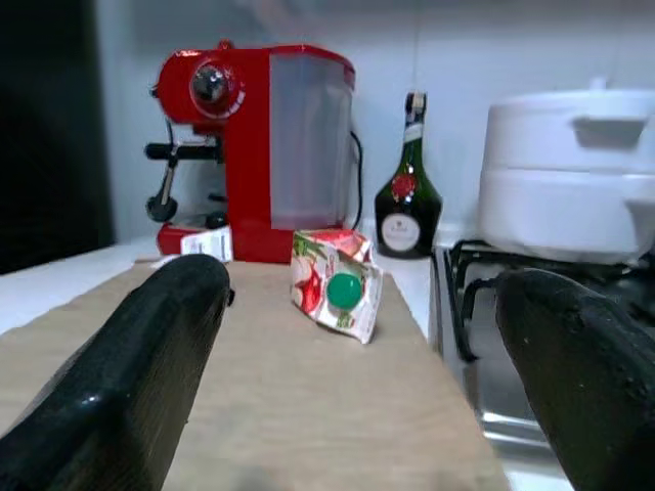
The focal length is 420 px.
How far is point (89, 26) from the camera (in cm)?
80.9
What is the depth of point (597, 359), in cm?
6.6
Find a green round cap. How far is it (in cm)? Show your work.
Location: (336, 284)
Edges: (337, 308), (352, 273)
Apparent span = √((352 - 337)² + (308 - 273)²) = 38 px
Real span ≈ 3.2 cm
Distance = focal length × real span / apparent span = 420 × 3.2 / 38 = 35.4 cm
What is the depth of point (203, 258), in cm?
9.3
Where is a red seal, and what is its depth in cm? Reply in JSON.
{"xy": [407, 183], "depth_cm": 60.4}
